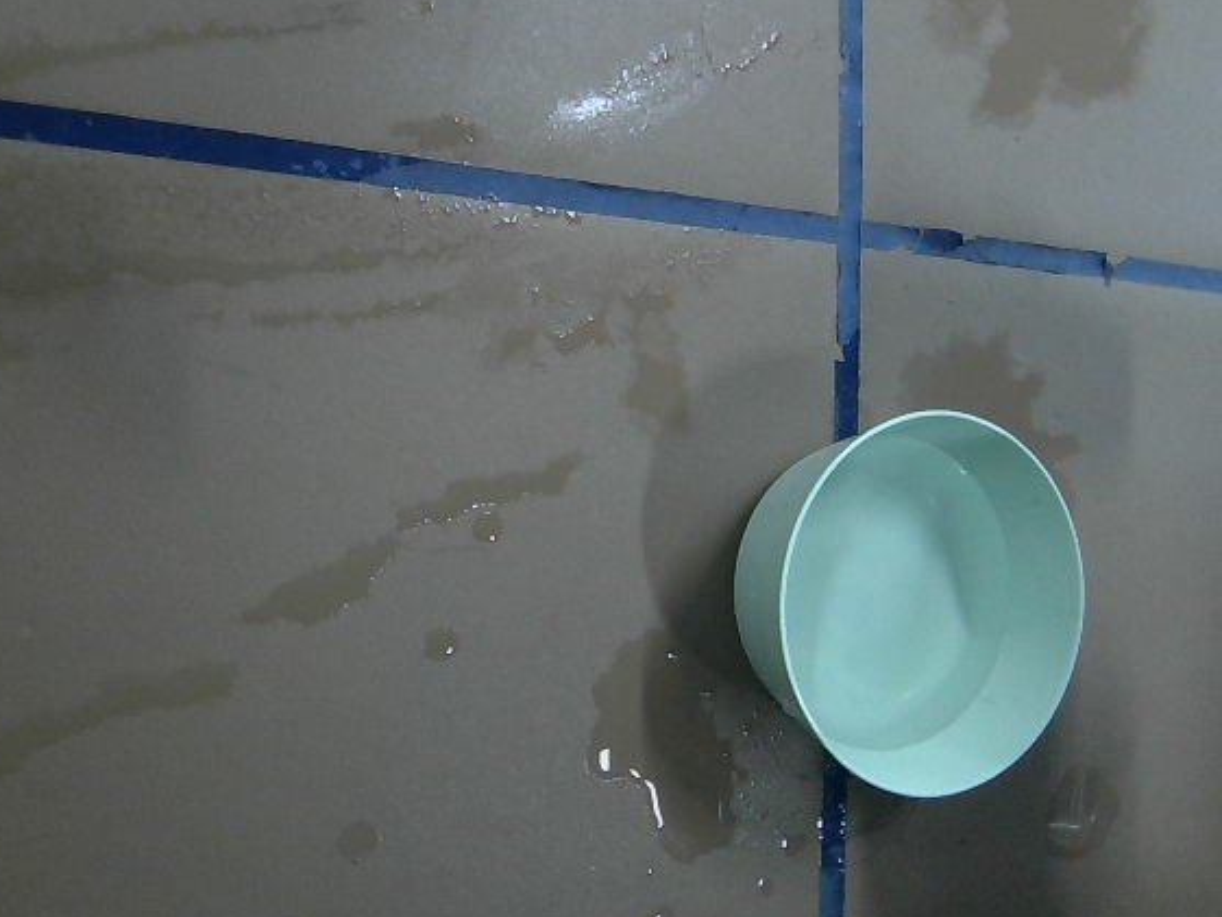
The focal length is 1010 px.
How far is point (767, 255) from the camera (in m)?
0.35
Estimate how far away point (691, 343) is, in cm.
33.7
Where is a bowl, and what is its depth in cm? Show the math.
Location: (909, 591)
Endpoints: (792, 466), (1048, 721)
Apparent size = sqrt((1048 - 792)^2 + (721 - 466)^2) = 361 px
Actual size: about 12.2 cm
Depth = focal length * actual size / apparent size = 1010 * 12.2 / 361 = 34.1 cm
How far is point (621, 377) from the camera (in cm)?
32.7
